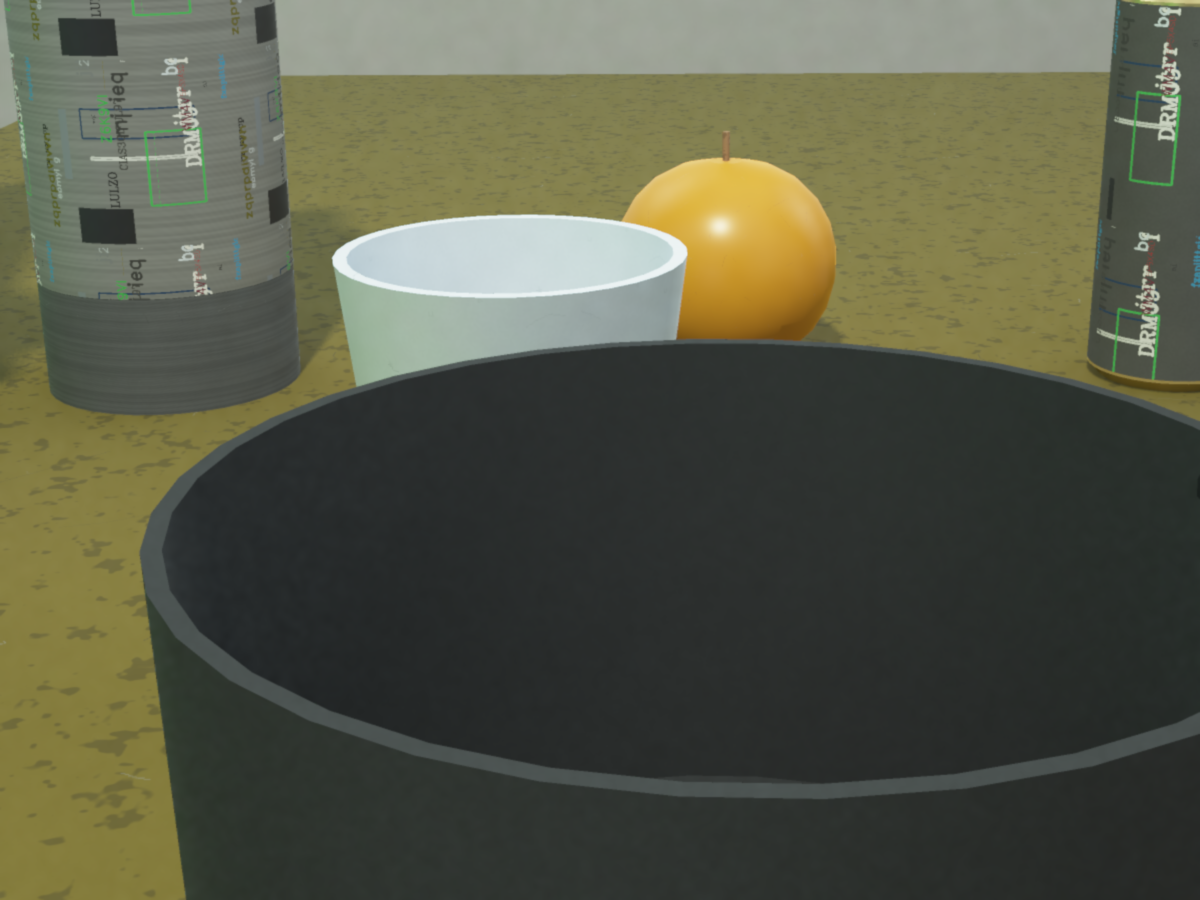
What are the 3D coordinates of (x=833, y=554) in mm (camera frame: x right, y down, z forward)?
(45, 20, 351)

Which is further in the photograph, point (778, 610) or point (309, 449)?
point (778, 610)

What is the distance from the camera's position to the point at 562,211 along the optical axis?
909 millimetres

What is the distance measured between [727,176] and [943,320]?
0.437 feet

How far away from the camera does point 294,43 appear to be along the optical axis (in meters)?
2.985

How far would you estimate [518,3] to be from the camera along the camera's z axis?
2.991m

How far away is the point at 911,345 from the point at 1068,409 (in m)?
0.363

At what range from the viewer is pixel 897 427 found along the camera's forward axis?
13.32 inches

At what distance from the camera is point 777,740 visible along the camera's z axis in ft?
1.200

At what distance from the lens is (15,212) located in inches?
36.26

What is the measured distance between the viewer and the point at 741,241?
24.00 inches

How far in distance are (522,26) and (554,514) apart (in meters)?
2.755

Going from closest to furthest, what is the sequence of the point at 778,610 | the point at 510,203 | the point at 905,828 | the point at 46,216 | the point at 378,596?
1. the point at 905,828
2. the point at 378,596
3. the point at 778,610
4. the point at 46,216
5. the point at 510,203

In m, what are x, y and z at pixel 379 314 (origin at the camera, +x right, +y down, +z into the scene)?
(-0.047, -0.029, 0.383)

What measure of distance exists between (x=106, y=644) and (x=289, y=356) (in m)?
0.212

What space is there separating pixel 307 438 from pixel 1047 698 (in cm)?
14.2

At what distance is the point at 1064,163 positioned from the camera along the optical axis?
1.015 meters

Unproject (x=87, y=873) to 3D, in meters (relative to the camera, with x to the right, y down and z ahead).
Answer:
(-0.098, 0.081, 0.346)

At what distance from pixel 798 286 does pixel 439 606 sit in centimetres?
30.9

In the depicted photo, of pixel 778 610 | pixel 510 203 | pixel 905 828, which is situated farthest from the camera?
pixel 510 203

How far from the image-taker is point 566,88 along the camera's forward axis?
1308 mm

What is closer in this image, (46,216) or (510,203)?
(46,216)
